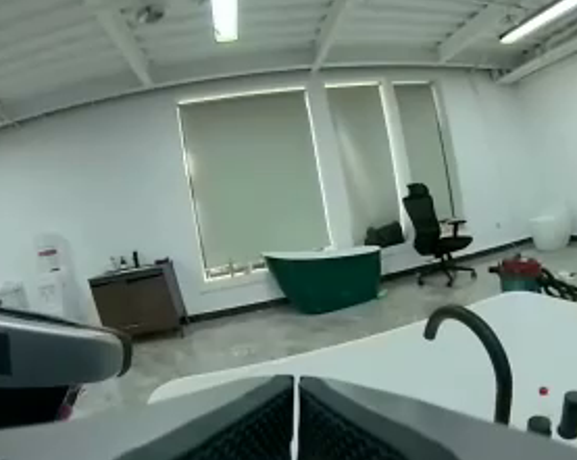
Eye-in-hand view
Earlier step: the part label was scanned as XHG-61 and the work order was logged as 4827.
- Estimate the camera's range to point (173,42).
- I'd say 2.76 m.
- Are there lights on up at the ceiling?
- Yes, bright lights are on at the ceiling.
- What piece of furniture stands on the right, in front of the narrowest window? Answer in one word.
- Chair
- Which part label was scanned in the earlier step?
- The part label scanned was XHG-61.
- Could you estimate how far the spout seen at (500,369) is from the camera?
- About 0.39 m from the camera.
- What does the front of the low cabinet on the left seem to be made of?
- Dark brown wood
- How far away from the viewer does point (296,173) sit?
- 3.78 m, roughly.
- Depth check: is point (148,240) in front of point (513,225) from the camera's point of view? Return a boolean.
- true
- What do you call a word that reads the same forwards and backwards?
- A palindrome
